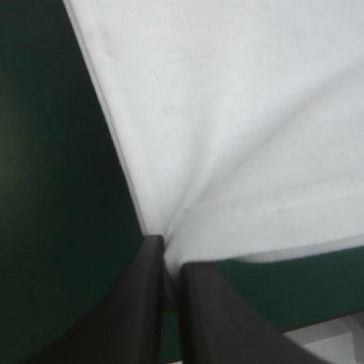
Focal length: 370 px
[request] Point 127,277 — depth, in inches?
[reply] 3.6in from the camera.
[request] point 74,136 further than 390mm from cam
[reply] No
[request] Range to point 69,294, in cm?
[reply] Depth: 20.8cm.
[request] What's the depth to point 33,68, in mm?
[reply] Its depth is about 175mm.
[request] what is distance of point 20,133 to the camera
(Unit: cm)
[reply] 18.3cm from the camera.
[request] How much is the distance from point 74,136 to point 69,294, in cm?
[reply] Just about 8.7cm.
